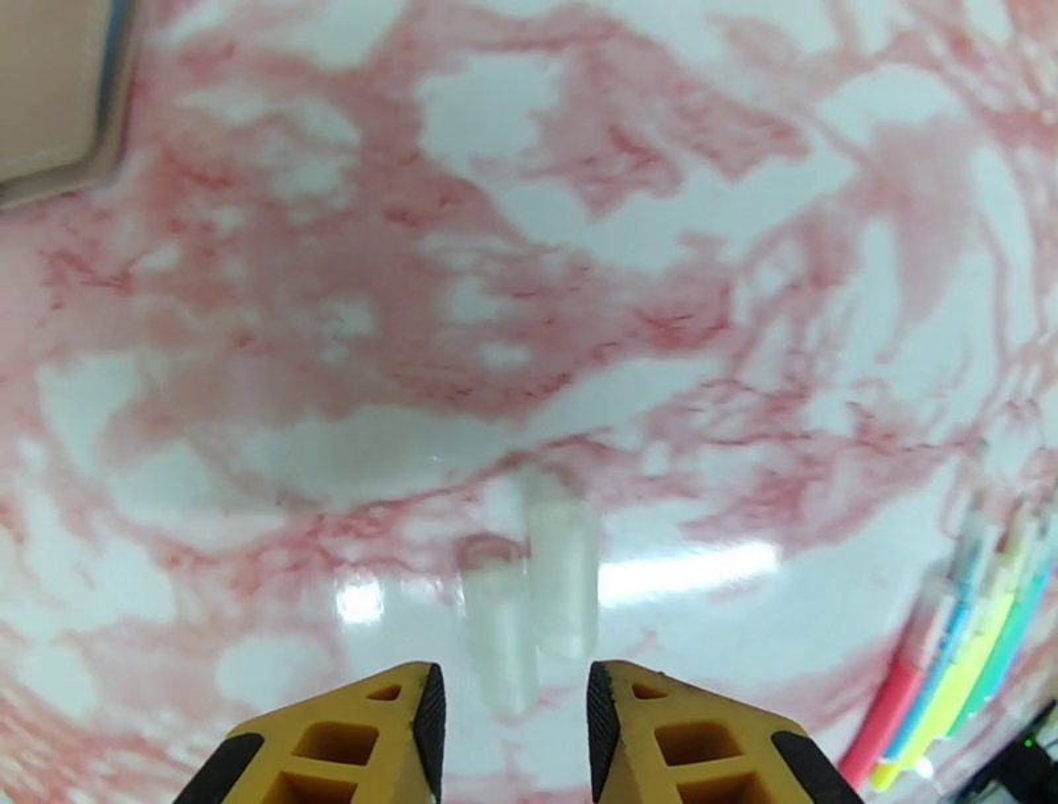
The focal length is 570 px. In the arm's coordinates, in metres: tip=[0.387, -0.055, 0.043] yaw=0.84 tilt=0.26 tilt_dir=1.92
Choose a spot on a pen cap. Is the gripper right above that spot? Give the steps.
Pen cap: pixel (934, 604)
Going straight down, the gripper lands at: (506, 578)
Offset right in the image ≈ 0.165 m
Offset up in the image ≈ -0.042 m
Image right, in the arm's axes = (cos(yaw), sin(yaw)) = (cos(0.84), sin(0.84)) = (0.667, 0.745)
Image up, in the arm's axes = (-sin(yaw), cos(yaw)) = (-0.745, 0.667)
Move = offset right × image right + offset up × image up = 0.165 × (0.667, 0.745) + (-0.042) × (-0.745, 0.667) = (0.141, 0.095) m
Target = tip + move = (0.387, -0.055) + (0.141, 0.095) = (0.528, 0.040) m
Length of the move = √(0.141² + 0.095²) = 0.170 m
Lined up (within 0.02 m)? 0.170 ≥ 0.02, so no
